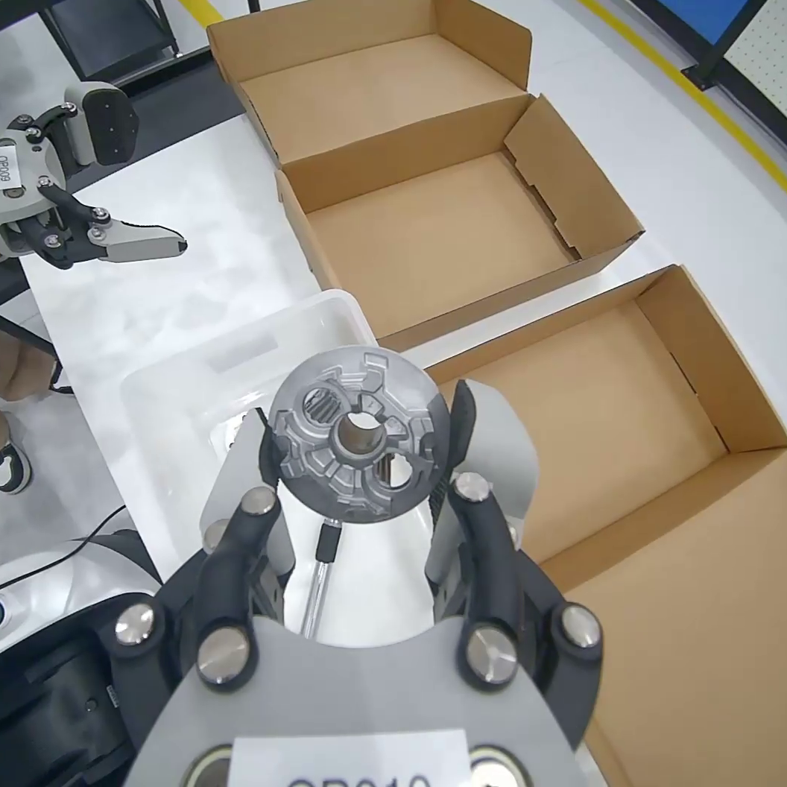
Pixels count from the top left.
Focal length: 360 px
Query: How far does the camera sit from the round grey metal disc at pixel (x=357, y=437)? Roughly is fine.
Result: That's 11cm.
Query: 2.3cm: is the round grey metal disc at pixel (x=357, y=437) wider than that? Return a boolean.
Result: true
